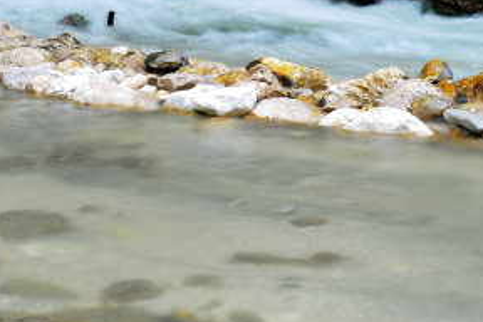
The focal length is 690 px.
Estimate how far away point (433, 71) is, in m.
6.51
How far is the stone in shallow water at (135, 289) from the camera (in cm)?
248.3
